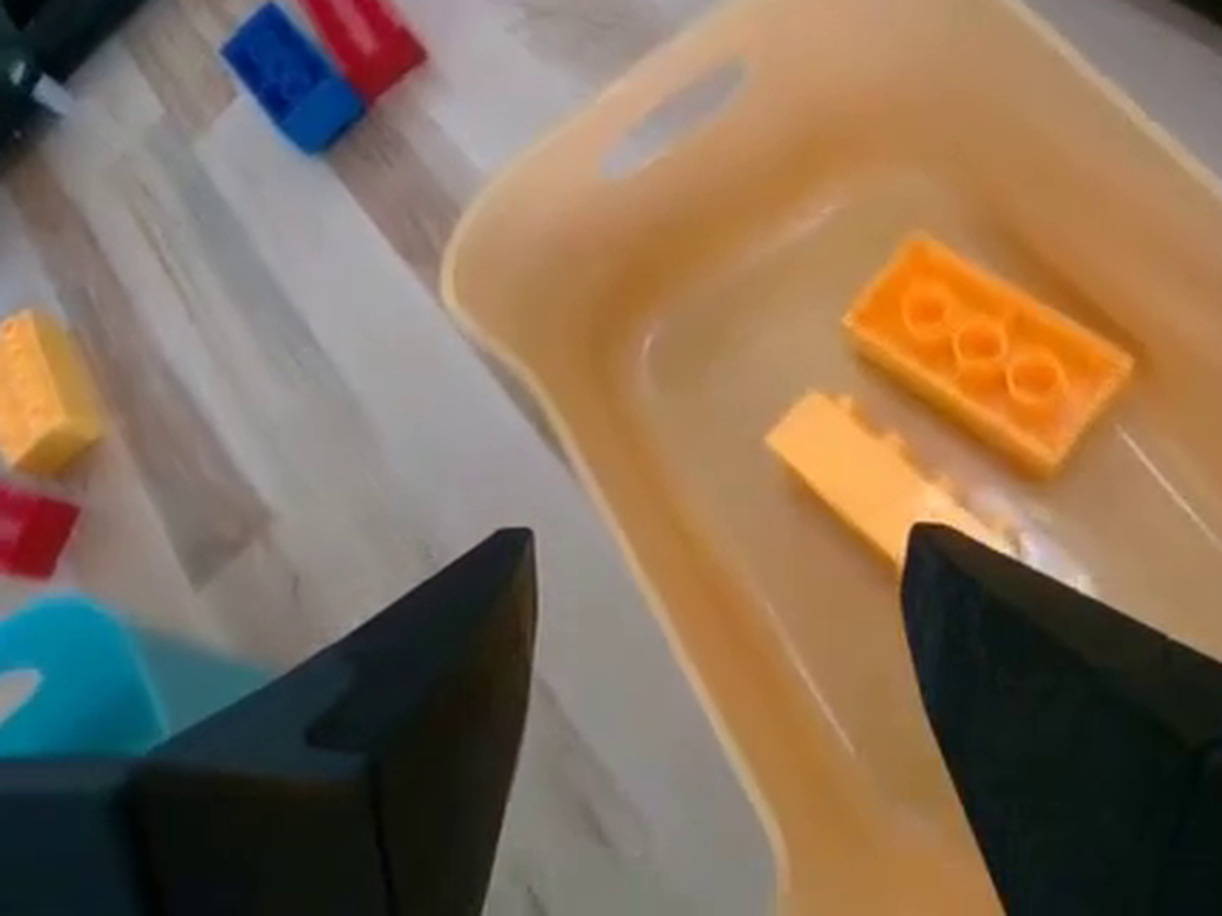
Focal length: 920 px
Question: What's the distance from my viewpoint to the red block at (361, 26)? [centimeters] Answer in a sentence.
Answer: In camera coordinates, the red block at (361, 26) has a depth of 35.6 centimeters.

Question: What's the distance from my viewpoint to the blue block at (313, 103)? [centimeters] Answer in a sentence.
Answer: In camera coordinates, the blue block at (313, 103) has a depth of 35.3 centimeters.

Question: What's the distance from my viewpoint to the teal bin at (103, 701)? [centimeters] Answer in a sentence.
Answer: In camera coordinates, the teal bin at (103, 701) has a depth of 27.5 centimeters.

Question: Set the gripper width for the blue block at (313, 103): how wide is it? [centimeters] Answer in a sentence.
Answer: The blue block at (313, 103) is roughly 3.2 centimeters across.

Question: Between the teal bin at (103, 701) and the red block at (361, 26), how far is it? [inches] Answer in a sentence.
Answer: The teal bin at (103, 701) lies at a distance from the red block at (361, 26) of about 10.1 inches.

